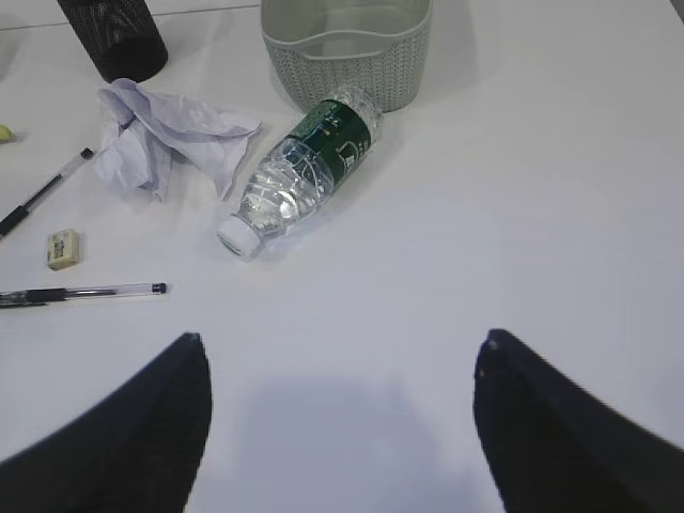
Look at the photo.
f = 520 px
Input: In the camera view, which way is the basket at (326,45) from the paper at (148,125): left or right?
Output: right
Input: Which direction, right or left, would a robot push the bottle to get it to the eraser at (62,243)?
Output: left
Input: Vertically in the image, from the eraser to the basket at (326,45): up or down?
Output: up
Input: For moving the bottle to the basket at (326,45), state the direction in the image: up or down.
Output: up
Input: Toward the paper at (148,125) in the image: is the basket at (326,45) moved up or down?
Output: down
